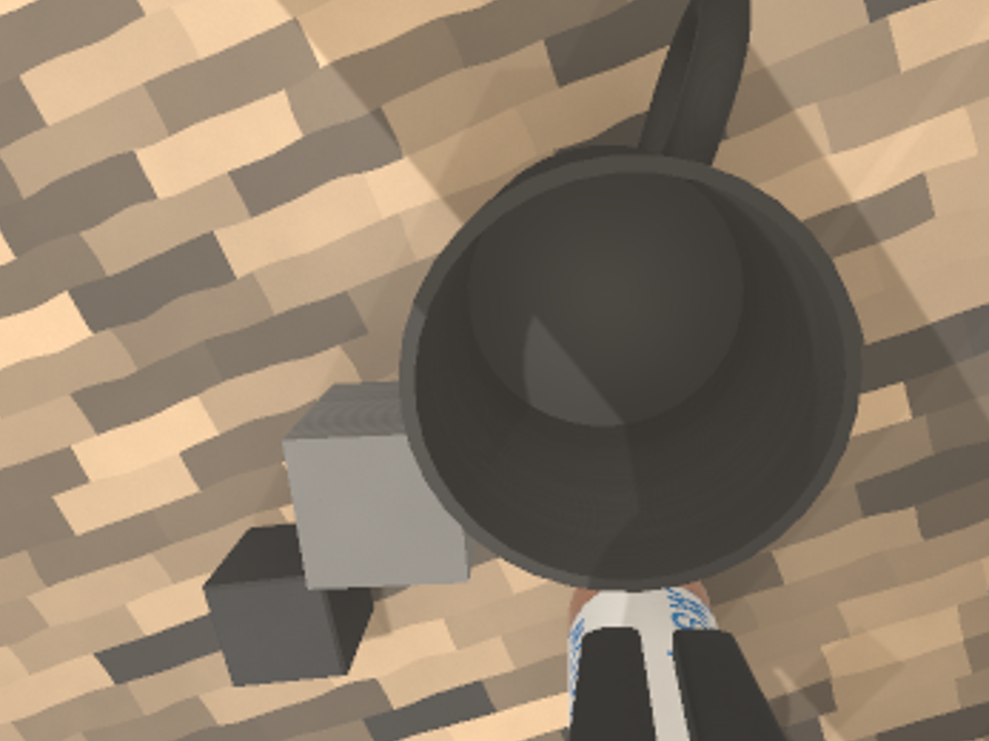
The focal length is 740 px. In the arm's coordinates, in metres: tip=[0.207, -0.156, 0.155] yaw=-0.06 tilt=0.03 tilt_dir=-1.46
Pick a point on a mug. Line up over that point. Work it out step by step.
Mug: pixel (634, 349)
Where the gripper would land: (598, 324)
Gap right in the image ≈ 0.010 m
Gap up in the image ≈ -0.007 m
Image right, in the arm's axes = (cos(yaw), sin(yaw)) = (cos(-0.06), sin(-0.06)) = (0.998, -0.060)
Image up, in the arm's axes = (-sin(yaw), cos(yaw)) = (0.060, 0.998)
Move = gap right × image right + gap up × image up = 0.010 × (0.998, -0.060) + (-0.007) × (0.060, 0.998) = (0.010, -0.008) m
Goal = tip + move = (0.207, -0.156) + (0.010, -0.008) = (0.217, -0.164) m
Distance to move = √(0.010² + (-0.008)²) = 0.013 m
Lined up already (within 0.02 m)? 0.013 < 0.02, so yes
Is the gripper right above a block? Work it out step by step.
Block: pixel (369, 497)
Where the gripper would land: (598, 324)
Gap right in the image ≈ -0.061 m
Gap up in the image ≈ -0.037 m
Image right, in the arm's axes = (cos(yaw), sin(yaw)) = (cos(-0.06), sin(-0.06)) = (0.998, -0.060)
Image up, in the arm's axes = (-sin(yaw), cos(yaw)) = (0.060, 0.998)
Move = gap right × image right + gap up × image up = -0.061 × (0.998, -0.060) + (-0.037) × (0.060, 0.998) = (-0.063, -0.033) m
Goal = tip + move = (0.207, -0.156) + (-0.063, -0.033) = (0.144, -0.189) m
Distance to move = √((-0.063)² + (-0.033)²) = 0.071 m
Lined up (within 0.02 m)? 0.071 ≥ 0.02, so no
